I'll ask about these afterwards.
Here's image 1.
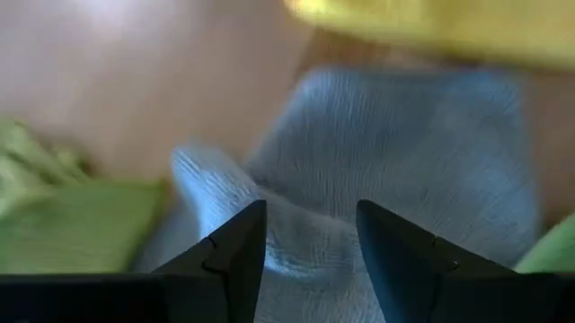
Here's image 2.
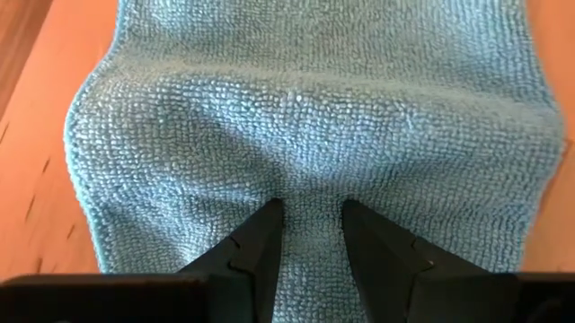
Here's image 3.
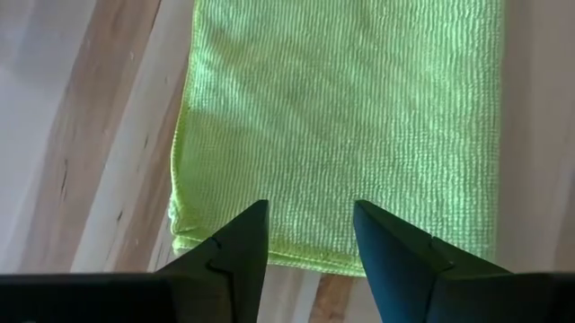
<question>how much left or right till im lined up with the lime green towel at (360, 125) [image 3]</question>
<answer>1.0 inches to the right</answer>
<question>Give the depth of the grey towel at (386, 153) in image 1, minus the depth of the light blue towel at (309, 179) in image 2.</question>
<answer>1.9 inches</answer>
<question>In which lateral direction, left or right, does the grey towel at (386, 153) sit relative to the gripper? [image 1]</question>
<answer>Right</answer>
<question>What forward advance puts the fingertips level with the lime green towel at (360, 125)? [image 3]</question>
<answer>1.8 inches</answer>
